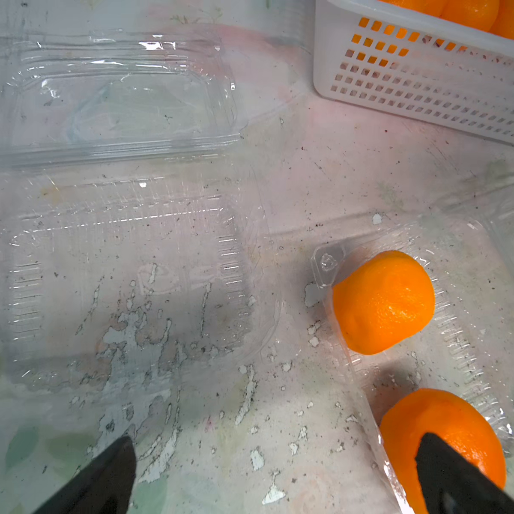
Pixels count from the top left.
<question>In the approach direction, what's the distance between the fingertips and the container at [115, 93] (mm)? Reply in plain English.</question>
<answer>Approx. 253 millimetres.</answer>
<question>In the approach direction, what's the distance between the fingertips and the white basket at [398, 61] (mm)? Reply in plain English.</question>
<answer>Approx. 250 millimetres.</answer>
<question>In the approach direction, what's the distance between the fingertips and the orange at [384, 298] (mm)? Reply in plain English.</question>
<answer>Approx. 97 millimetres.</answer>
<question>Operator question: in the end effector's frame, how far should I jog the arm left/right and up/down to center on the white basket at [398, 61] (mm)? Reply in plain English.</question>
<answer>The in-plane displacement from the gripper axis to the white basket at [398, 61] amounts to 110 millimetres to the right and 131 millimetres up.</answer>
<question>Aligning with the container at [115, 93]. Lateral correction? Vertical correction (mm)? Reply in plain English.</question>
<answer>Move 151 millimetres to the left and 108 millimetres up.</answer>
